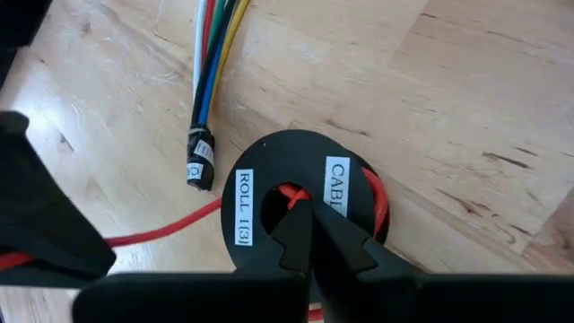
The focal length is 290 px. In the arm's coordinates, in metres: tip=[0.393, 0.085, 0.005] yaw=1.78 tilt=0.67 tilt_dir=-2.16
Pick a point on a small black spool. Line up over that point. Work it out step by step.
Small black spool: at (285, 156)
Where the gripper would land: (326, 207)
Gap right in the image ≈ -0.004 m
Gap up in the image ≈ 0.018 m
Image right, in the arm's axes = (cos(yaw), sin(yaw)) = (cos(1.78), sin(1.78)) = (-0.208, 0.978)
Image up, in the arm's axes = (-sin(yaw), cos(yaw)) = (-0.978, -0.208)
Move = gap right · image right + gap up · image up = -0.004 · (-0.208, 0.978) + 0.018 · (-0.978, -0.208) = (-0.017, -0.008) m
New position = tip + move = (0.393, 0.085) + (-0.017, -0.008) = (0.376, 0.077) m
Distance to move = √((-0.017)² + (-0.008)²) = 0.019 m
Already lined up (within 0.02 m)? 0.019 < 0.02, so yes
